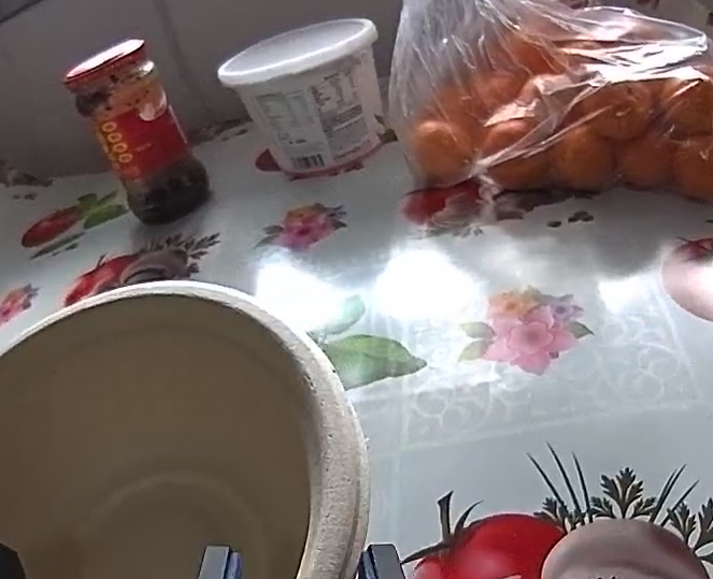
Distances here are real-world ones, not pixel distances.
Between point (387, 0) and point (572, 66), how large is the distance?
11.61 inches

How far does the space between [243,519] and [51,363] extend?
7.2 centimetres

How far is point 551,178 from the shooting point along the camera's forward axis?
37.0 centimetres

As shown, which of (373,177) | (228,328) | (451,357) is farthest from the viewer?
(373,177)

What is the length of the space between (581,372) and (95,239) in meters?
0.409

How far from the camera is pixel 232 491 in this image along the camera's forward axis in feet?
0.565

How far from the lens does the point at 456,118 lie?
39.4 centimetres

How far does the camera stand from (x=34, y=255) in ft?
1.767

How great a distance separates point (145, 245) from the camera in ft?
1.556

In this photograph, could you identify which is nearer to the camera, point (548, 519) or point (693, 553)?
point (693, 553)

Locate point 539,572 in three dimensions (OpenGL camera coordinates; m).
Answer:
(0.062, -0.090, -0.196)

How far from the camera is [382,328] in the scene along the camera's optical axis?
31.8 centimetres

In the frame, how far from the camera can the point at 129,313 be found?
6.89 inches

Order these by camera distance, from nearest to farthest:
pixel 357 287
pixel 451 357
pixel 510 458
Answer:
pixel 510 458 < pixel 451 357 < pixel 357 287

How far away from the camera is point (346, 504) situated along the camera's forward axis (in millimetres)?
115

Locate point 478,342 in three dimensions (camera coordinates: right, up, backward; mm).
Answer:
(54, -23, -291)

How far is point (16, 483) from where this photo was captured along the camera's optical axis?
170 mm

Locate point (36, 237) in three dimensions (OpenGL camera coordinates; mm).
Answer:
(-299, 57, -574)

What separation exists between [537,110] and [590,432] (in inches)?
7.84

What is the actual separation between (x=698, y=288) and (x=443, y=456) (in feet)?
0.480

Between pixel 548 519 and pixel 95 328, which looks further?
pixel 548 519

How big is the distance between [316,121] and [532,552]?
33.3cm

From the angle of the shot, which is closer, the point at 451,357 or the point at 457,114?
the point at 451,357
